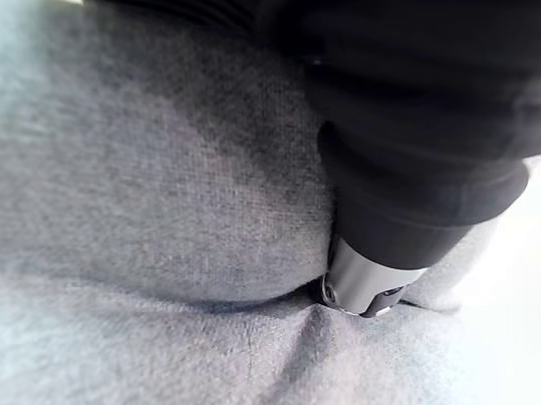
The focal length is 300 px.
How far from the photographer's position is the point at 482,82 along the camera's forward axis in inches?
2.73

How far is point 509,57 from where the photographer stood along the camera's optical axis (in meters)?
0.061

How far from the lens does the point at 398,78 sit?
6.1cm

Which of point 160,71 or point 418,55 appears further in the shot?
point 160,71

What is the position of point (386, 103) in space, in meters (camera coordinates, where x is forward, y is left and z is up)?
(0.063, -0.025, 0.021)

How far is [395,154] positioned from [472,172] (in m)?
0.020

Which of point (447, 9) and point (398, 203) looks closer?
point (447, 9)

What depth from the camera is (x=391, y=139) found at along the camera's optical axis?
0.071 meters

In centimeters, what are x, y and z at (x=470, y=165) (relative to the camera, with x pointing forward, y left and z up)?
(7.0, -4.9, 0.9)

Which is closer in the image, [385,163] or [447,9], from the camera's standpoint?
[447,9]

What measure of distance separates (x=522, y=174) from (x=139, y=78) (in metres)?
0.109

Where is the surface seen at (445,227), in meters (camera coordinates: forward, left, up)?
(0.090, -0.055, -0.008)

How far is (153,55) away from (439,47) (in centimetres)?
7.1

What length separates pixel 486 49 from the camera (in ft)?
0.201

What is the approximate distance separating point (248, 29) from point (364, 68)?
39 millimetres

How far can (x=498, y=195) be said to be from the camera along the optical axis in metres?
0.075

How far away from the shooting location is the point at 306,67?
0.239ft

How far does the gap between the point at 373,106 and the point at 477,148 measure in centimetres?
3.3

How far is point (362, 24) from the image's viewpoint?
5.3 cm

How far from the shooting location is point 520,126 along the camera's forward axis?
6.3 centimetres

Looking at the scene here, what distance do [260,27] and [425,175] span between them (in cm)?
5.3
